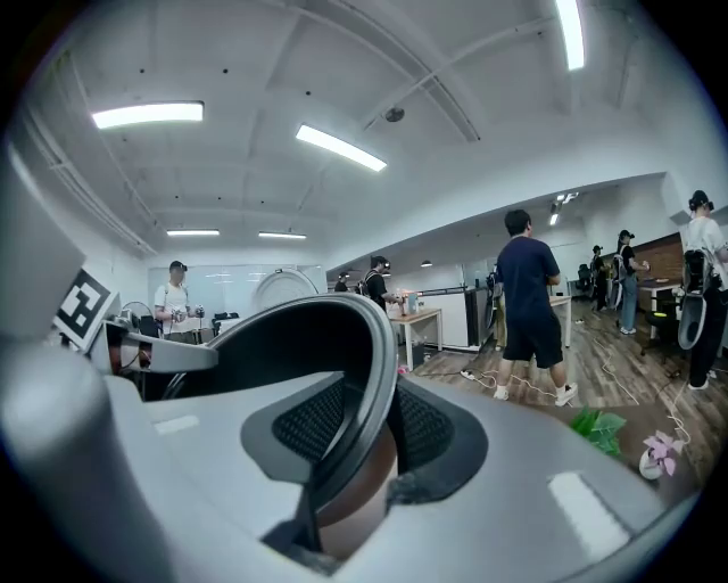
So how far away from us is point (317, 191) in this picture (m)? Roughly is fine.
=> 3.71 meters
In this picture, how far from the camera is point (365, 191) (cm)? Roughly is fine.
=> 392 centimeters
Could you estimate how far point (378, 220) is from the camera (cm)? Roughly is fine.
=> 381 centimeters
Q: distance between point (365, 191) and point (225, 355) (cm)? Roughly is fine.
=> 451 centimeters
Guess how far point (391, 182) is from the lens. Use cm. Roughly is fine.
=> 333 centimeters
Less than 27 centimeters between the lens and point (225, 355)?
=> yes
